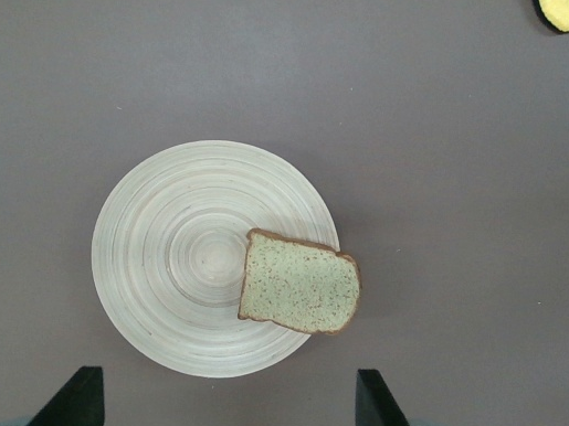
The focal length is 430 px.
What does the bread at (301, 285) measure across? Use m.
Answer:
roughly 0.138 meters
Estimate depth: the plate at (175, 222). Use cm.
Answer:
roughly 53.2 centimeters
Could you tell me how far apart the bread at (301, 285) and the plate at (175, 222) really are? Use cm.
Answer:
roughly 17.2 centimeters
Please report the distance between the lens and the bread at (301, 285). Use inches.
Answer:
roughly 20.1 inches
